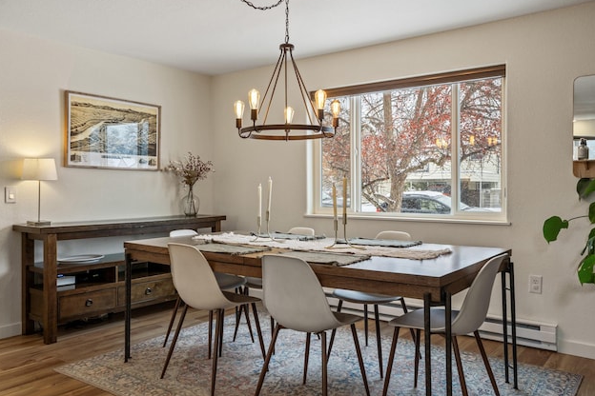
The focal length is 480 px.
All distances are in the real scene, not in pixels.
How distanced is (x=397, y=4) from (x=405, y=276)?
198 cm

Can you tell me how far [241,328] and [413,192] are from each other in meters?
1.81

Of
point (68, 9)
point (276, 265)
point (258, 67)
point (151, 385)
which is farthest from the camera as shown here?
point (258, 67)

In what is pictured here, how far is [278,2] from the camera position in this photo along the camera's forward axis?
3.06 metres

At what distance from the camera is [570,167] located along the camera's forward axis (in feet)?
10.4

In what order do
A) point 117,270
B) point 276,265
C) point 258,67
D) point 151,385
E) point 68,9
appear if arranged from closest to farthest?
point 276,265
point 151,385
point 68,9
point 117,270
point 258,67

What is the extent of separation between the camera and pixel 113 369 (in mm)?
2924

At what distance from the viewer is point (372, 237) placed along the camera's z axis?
162 inches

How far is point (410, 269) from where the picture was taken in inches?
82.4

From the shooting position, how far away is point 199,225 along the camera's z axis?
4567 millimetres

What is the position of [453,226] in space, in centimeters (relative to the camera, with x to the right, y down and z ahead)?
(121, 22, 369)

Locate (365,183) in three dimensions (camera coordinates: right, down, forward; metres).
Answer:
(0.62, -0.13, 4.31)

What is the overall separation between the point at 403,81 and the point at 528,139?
1.11 metres

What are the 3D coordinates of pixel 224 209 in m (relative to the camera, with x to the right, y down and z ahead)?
(-0.79, 0.13, 5.15)

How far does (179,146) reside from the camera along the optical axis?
4.89 m

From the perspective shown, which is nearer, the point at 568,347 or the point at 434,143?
the point at 568,347

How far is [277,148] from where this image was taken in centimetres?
473

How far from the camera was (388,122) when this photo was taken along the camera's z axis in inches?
165

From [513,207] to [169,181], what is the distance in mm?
3164

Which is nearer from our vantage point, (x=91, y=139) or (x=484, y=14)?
(x=484, y=14)

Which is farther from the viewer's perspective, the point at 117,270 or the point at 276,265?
the point at 117,270

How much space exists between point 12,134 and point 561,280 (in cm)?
413

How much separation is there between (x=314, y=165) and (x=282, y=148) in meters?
0.37
